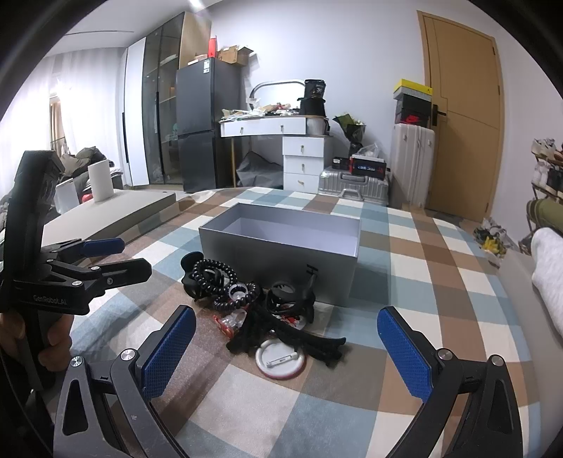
Camera distance of the spot at pixel x=252, y=329? 0.18 m
Camera distance of the spot at pixel x=366, y=154? 1.52 m
Camera distance of the spot at pixel x=264, y=226? 0.31 m
Camera distance of the spot at pixel x=282, y=72? 1.62 m
Camera distance of the spot at pixel x=178, y=165? 2.18 m
Camera distance of the spot at pixel x=251, y=129? 1.60 m
Compute the norm of the vector from the spot at pixel x=251, y=129 to the spot at pixel x=178, y=165. 1.14 m
camera to the spot at pixel x=462, y=199 distance pls 1.56 m
